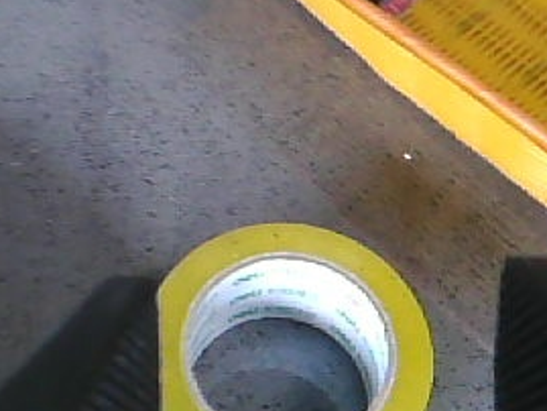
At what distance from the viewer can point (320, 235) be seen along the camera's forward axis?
0.43 metres

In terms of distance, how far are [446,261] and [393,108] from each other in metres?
0.09

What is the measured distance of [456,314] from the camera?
1.497 ft

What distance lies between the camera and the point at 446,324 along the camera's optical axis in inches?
17.83

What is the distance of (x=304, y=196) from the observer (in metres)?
0.49

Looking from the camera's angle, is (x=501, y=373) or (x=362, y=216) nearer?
(x=501, y=373)

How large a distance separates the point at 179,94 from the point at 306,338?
0.504 ft

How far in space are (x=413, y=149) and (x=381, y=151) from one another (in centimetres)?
1.7

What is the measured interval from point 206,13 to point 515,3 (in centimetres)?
18.4

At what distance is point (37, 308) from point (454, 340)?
182 mm

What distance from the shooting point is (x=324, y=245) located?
429 millimetres

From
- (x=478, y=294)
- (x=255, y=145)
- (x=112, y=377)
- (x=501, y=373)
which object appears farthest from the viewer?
(x=255, y=145)

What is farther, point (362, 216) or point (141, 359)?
point (362, 216)

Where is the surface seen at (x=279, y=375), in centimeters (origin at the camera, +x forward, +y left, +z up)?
(43.6, -0.3, -7.1)

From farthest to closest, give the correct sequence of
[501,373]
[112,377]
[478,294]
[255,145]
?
1. [255,145]
2. [478,294]
3. [501,373]
4. [112,377]

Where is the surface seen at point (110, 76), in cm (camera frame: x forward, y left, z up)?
(53.1, 8.6, 6.8)

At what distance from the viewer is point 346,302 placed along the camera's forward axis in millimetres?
426

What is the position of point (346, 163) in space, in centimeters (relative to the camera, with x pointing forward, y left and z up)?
(50.3, -3.7, 2.1)

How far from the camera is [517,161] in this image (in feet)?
1.55

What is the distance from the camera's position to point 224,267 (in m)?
0.42

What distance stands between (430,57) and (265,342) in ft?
0.50

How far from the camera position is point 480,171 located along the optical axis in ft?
1.65
